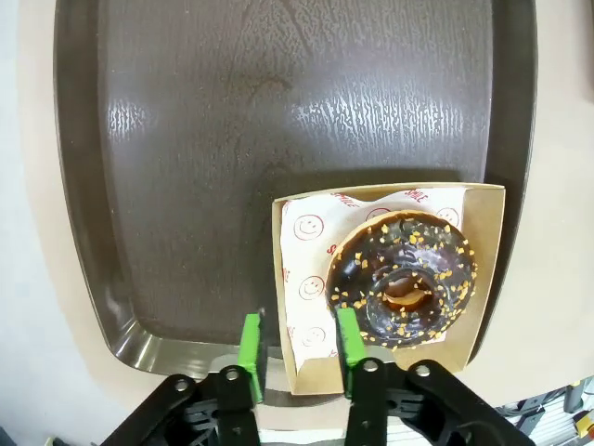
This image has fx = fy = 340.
Q: what is distance of the paper-lined box at 303,280 to the camera
A: ~18.9 cm
Q: The paper-lined box at 303,280 from pixel 558,225, distance?
A: ~20.8 cm
Q: How far is the box wall at 297,359 away from pixel 388,300?
A: ~7.1 cm
